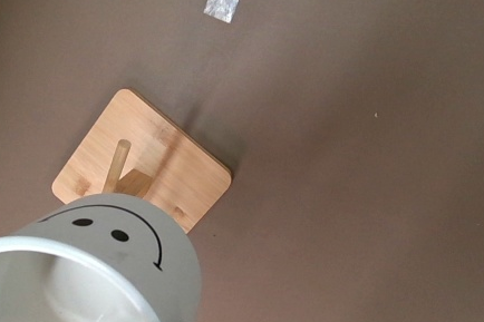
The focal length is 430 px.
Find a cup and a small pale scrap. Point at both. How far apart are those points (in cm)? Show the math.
Cup: at (49, 304), depth ≈ 21.7 cm
Small pale scrap: at (221, 7), depth ≈ 43.5 cm
Offset in the image plane ≈ 26.0 cm
Depth offset = 43.5 - 21.7 = 21.8 cm
Straight-line distance = √(offset in the image plane² + depth offset²) = √(26.0² + 21.8²) = 33.9 cm
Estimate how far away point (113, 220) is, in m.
0.178
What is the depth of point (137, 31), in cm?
45.4
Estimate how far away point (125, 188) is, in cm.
43.4
